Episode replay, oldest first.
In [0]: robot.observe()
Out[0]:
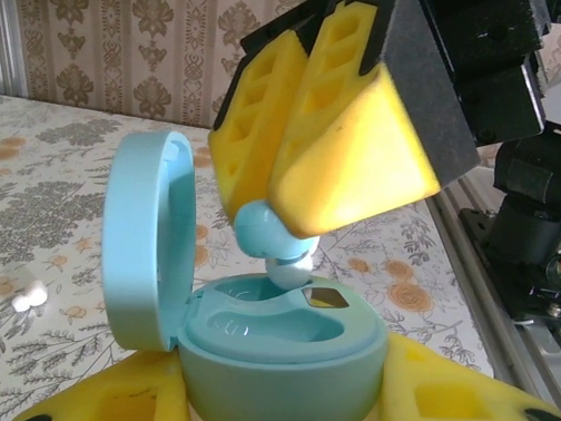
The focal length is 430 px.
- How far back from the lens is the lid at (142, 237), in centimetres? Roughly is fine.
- 6 cm
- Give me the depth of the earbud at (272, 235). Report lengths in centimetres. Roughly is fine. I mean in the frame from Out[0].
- 10 cm
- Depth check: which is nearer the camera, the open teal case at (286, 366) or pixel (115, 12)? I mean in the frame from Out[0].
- The open teal case at (286, 366)
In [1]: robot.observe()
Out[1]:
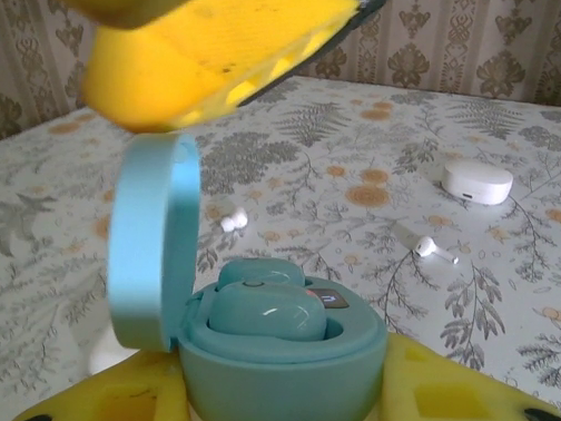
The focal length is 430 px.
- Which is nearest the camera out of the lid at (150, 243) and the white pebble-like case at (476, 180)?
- The lid
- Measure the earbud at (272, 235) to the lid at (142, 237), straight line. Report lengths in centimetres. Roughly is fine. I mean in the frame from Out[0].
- 4 cm
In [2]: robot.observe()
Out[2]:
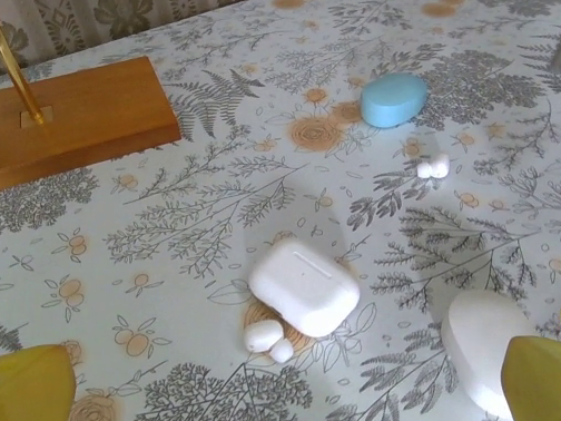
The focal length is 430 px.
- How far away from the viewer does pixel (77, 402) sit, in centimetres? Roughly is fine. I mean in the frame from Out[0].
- 7 cm
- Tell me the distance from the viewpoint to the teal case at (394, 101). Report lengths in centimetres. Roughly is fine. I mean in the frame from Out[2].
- 35 cm
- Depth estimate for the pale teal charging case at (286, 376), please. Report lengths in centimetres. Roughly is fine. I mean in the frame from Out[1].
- 6 cm
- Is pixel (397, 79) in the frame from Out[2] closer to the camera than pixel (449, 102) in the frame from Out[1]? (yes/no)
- Yes
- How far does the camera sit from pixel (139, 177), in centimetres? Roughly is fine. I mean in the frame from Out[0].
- 6 cm
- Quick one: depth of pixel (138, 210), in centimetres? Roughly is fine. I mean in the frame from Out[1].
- 6 cm
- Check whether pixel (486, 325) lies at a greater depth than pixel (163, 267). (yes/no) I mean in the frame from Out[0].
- Yes
